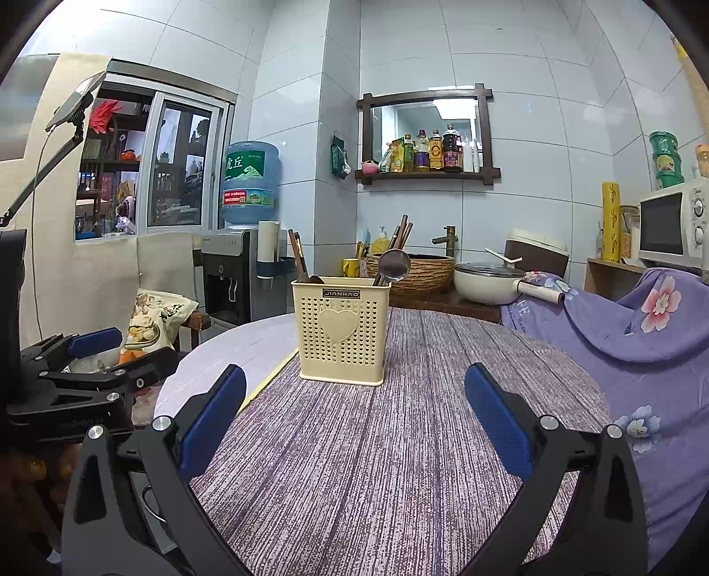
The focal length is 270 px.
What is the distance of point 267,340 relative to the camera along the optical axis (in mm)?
562

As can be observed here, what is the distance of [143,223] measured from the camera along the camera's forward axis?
901 millimetres

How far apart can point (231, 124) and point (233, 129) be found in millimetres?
35

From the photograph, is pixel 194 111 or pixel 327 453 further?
pixel 194 111

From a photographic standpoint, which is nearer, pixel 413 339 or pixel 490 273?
pixel 413 339

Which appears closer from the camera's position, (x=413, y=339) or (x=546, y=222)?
(x=413, y=339)

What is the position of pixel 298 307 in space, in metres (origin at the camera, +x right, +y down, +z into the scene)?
(-0.082, 0.032, 0.393)

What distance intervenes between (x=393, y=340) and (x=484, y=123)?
1.22m

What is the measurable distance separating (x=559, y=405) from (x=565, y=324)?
0.49 metres

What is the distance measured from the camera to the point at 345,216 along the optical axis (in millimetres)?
1418

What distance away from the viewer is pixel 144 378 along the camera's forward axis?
11.3 cm

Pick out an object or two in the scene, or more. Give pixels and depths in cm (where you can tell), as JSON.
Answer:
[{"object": "metal ladle", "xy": [393, 265], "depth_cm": 38.5}, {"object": "white pan", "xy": [491, 281], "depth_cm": 83.7}, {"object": "purple striped cloth", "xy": [398, 442], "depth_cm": 26.9}, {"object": "cream perforated utensil holder", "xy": [340, 328], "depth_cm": 38.8}, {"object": "flowered purple cloth", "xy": [642, 336]}]

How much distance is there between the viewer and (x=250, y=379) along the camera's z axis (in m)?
0.40

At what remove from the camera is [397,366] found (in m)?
0.46

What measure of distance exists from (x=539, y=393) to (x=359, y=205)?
136.2cm

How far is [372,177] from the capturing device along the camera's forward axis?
1.39 meters

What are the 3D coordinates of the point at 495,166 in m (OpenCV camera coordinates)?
(0.709, -0.598, 1.140)

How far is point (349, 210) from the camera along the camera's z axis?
1443mm
